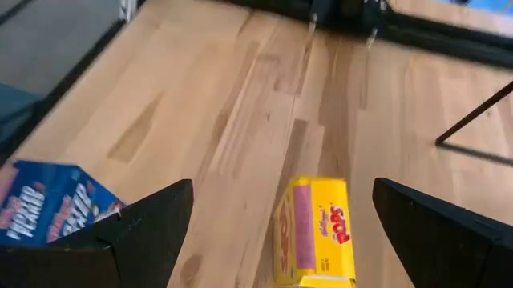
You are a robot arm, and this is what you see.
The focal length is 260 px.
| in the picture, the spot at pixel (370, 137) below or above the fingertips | Above |
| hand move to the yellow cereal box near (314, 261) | Right 2.3 centimeters, down 6.9 centimeters, forward 2.9 centimeters |
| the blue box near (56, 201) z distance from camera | 17.4 centimeters |
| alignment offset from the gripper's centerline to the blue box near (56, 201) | Left 14.9 centimeters, down 4.1 centimeters |
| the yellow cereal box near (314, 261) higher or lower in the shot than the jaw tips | Lower |
